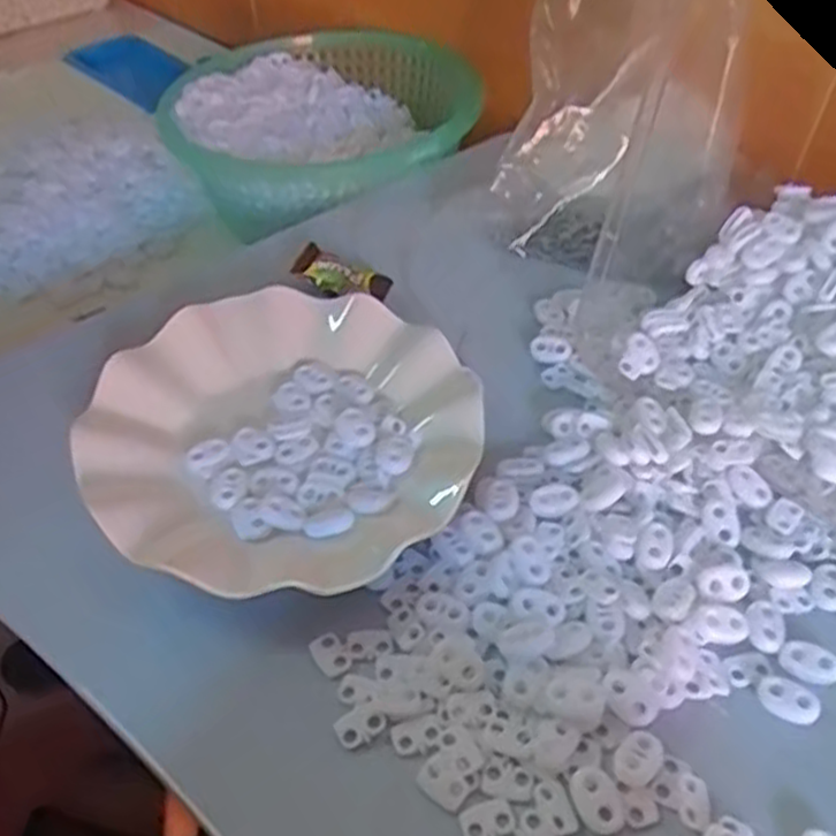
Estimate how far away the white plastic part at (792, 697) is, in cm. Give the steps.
Endpoints: (757, 684), (819, 715)
Physical size ≈ 2.6 cm
Size in pixels = √((819 - 757)² + (715 - 684)²) = 69 px
Focal length ≈ 870 px
Depth = focal length · physical size / size in pixels = 870 · 2.6 / 69 = 32.8 cm
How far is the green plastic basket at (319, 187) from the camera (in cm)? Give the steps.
Endpoints: (192, 172), (456, 53)
Physical size ≈ 21.9 cm
Size in pixels = √((456 - 192)² + (172 - 53)²) = 290 px
Depth = focal length · physical size / size in pixels = 870 · 21.9 / 290 = 65.7 cm
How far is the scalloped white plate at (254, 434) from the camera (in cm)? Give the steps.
Endpoints: (71, 436), (486, 436)
Physical size ≈ 19.4 cm
Size in pixels = 486 - 71 = 415 px
Depth = focal length · physical size / size in pixels = 870 · 19.4 / 415 = 40.7 cm
